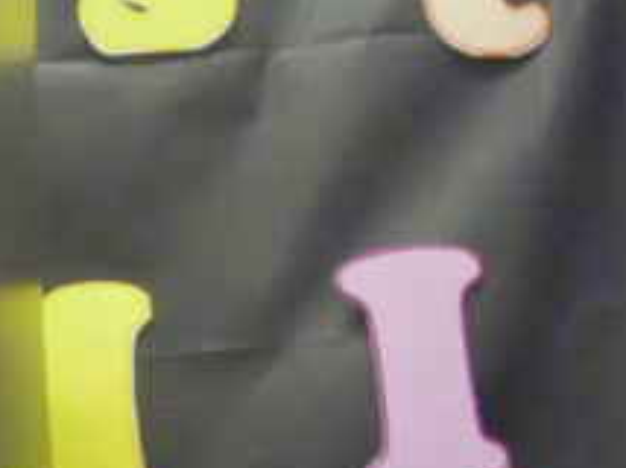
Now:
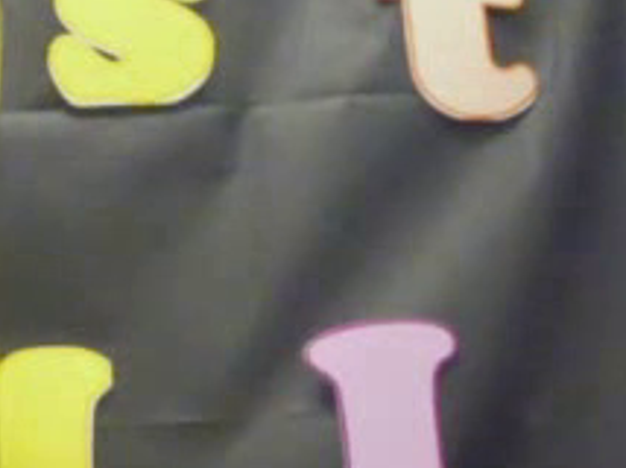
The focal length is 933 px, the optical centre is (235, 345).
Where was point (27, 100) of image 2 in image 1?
[61, 51]
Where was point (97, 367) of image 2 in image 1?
[137, 299]
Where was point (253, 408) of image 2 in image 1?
[287, 335]
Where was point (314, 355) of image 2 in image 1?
[345, 282]
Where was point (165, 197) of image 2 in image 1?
[194, 138]
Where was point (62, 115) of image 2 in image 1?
[94, 64]
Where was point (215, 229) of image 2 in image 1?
[245, 167]
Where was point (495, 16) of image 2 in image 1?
out of view
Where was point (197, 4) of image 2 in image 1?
out of view
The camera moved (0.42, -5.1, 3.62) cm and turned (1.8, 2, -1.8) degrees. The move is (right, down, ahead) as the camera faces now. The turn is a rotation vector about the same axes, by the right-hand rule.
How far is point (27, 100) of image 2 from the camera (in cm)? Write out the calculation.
Same point in image 1: (61, 51)
Lens distortion: too large to triangulate
Depth by eye: about 99.0 cm
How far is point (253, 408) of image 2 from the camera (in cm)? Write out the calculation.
Same point in image 1: (287, 335)
Lens distortion: too large to triangulate
Depth by eye: about 94.6 cm
